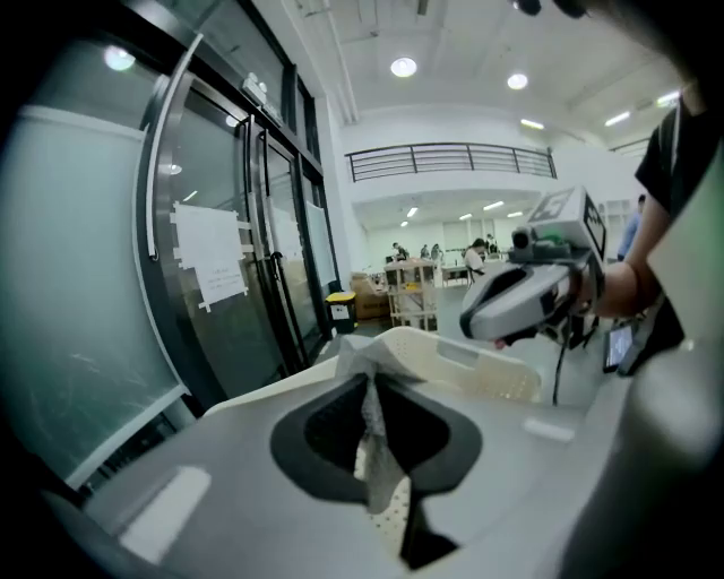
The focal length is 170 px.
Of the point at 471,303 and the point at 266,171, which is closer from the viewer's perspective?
the point at 471,303

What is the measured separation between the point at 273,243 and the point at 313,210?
4.204ft

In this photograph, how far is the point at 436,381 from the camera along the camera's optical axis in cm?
27.7

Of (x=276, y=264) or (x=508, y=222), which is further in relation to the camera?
(x=508, y=222)

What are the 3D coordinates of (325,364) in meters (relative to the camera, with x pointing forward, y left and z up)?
(0.251, 0.066, -0.119)

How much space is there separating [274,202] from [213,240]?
83.7 centimetres

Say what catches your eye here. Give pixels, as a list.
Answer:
- grey cloth (365, 353)

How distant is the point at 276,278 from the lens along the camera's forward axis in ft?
4.37

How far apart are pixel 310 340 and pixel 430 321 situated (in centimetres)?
141.8

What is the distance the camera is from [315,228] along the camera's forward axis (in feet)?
7.66

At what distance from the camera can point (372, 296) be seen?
2.53 metres

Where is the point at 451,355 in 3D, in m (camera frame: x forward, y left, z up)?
(0.253, -0.139, -0.109)

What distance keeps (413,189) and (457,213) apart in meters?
2.09

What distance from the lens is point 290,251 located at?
1.65m

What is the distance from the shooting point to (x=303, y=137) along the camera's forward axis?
215.9cm

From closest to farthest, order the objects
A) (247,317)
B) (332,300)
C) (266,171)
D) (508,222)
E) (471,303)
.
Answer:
(471,303), (247,317), (266,171), (332,300), (508,222)

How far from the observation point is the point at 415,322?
1.97 metres

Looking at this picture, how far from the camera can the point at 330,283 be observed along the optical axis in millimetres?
2741
